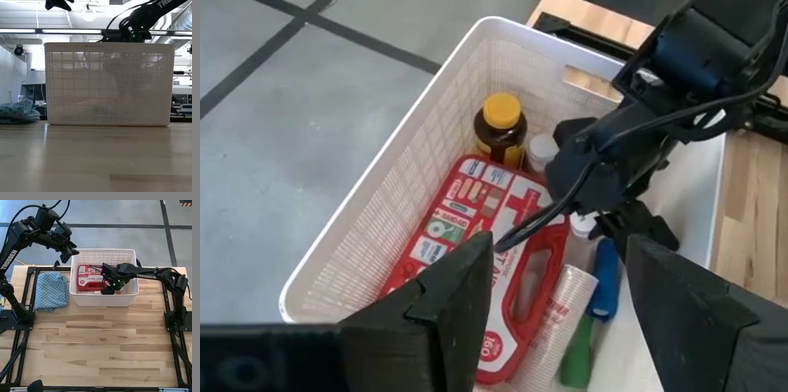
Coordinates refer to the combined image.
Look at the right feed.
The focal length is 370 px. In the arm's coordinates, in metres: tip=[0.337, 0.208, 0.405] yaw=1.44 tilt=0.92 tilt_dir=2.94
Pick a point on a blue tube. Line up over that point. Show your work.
Blue tube: at (605, 279)
Going straight down, the gripper lands at: (514, 373)
Error right in the picture ~ 0.110 m
Error up in the picture ~ 0.110 m
Picture right, in the arm's axes = (cos(yaw), sin(yaw)) = (cos(1.44), sin(1.44)) = (0.130, 0.991)
Picture up, in the arm's axes = (-sin(yaw), cos(yaw)) = (-0.991, 0.130)
Move = error right * picture right + error up * picture up = 0.110 * (0.130, 0.991) + 0.110 * (-0.991, 0.130) = (-0.095, 0.123) m
Goal = tip + move = (0.337, 0.208) + (-0.095, 0.123) = (0.242, 0.331) m
Distance to move = sqrt((-0.095)**2 + 0.123**2) = 0.155 m
Lined up to begin with (within 0.02 m)? 0.155 >= 0.02, so no
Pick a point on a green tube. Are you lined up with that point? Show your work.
Green tube: at (572, 355)
Going straight down, the gripper lands at: (514, 373)
Error right in the picture ~ 0.069 m
Error up in the picture ~ 0.024 m
Picture right, in the arm's axes = (cos(yaw), sin(yaw)) = (cos(1.44), sin(1.44)) = (0.130, 0.991)
Picture up, in the arm's axes = (-sin(yaw), cos(yaw)) = (-0.991, 0.130)
Move = error right * picture right + error up * picture up = 0.069 * (0.130, 0.991) + 0.024 * (-0.991, 0.130) = (-0.015, 0.071) m
Goal = tip + move = (0.337, 0.208) + (-0.015, 0.071) = (0.322, 0.279) m
Distance to move = sqrt((-0.015)**2 + 0.071**2) = 0.073 m
Lined up (within 0.02 m)? 0.073 >= 0.02, so no
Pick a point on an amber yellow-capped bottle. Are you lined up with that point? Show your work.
Amber yellow-capped bottle: at (502, 123)
Going straight down, the gripper lands at: (514, 373)
Error right in the picture ~ -0.026 m
Error up in the picture ~ 0.267 m
Picture right, in the arm's axes = (cos(yaw), sin(yaw)) = (cos(1.44), sin(1.44)) = (0.130, 0.991)
Picture up, in the arm's axes = (-sin(yaw), cos(yaw)) = (-0.991, 0.130)
Move = error right * picture right + error up * picture up = -0.026 * (0.130, 0.991) + 0.267 * (-0.991, 0.130) = (-0.268, 0.009) m
Goal = tip + move = (0.337, 0.208) + (-0.268, 0.009) = (0.069, 0.217) m
Distance to move = sqrt((-0.268)**2 + 0.009**2) = 0.268 m
Lined up (within 0.02 m)? 0.268 >= 0.02, so no
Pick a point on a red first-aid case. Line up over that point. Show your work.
Red first-aid case: at (447, 224)
Going straight down, the gripper lands at: (514, 373)
Error right in the picture ~ -0.083 m
Error up in the picture ~ 0.150 m
Picture right, in the arm's axes = (cos(yaw), sin(yaw)) = (cos(1.44), sin(1.44)) = (0.130, 0.991)
Picture up, in the arm's axes = (-sin(yaw), cos(yaw)) = (-0.991, 0.130)
Move = error right * picture right + error up * picture up = -0.083 * (0.130, 0.991) + 0.150 * (-0.991, 0.130) = (-0.159, -0.063) m
Goal = tip + move = (0.337, 0.208) + (-0.159, -0.063) = (0.178, 0.145) m
Distance to move = sqrt((-0.159)**2 + (-0.063)**2) = 0.171 m
Lined up to begin with (within 0.02 m)? 0.171 >= 0.02, so no
